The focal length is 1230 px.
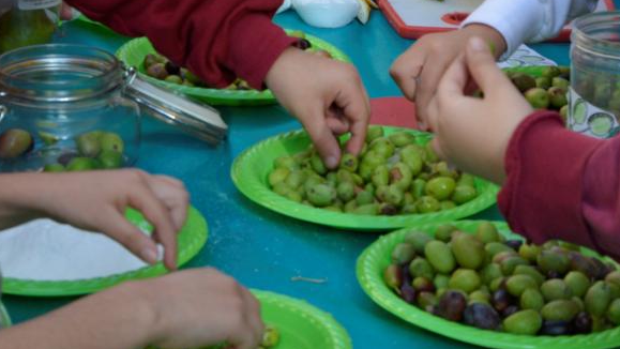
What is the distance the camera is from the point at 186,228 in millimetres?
1303

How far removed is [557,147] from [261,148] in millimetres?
579

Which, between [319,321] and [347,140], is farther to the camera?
[347,140]

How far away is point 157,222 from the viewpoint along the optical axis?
1075 millimetres

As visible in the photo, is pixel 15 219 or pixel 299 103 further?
pixel 299 103

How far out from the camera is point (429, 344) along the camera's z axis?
3.72ft

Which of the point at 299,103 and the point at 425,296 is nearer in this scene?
the point at 425,296

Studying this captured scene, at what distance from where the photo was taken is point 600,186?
99 centimetres

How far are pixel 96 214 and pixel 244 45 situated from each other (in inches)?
22.3

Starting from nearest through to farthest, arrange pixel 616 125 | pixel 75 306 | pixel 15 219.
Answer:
pixel 75 306 < pixel 15 219 < pixel 616 125

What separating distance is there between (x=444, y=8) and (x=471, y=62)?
935mm

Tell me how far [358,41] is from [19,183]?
0.96 m

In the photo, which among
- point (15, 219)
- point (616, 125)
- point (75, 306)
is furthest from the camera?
point (616, 125)

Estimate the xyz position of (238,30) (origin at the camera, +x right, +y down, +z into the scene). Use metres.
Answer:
(-0.09, -0.19, 1.61)

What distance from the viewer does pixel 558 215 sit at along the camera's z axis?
100 centimetres

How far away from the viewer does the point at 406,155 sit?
145cm

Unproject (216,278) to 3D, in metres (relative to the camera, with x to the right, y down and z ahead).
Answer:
(-0.08, 0.09, 1.02)

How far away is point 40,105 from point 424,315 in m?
0.53

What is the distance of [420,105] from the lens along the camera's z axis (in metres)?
1.48

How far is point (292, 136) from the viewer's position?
1.56m

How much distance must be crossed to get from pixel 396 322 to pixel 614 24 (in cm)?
47

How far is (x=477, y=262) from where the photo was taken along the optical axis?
3.98 ft

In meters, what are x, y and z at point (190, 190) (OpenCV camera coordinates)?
(-0.14, 0.02, 1.45)
